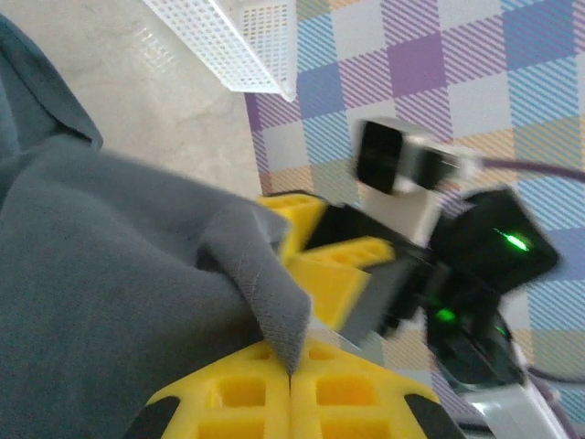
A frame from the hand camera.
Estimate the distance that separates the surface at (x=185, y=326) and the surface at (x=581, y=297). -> Close to 28.0 inches.
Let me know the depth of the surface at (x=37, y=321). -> 4.1 inches or so.
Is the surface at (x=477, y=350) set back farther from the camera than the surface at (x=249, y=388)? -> Yes
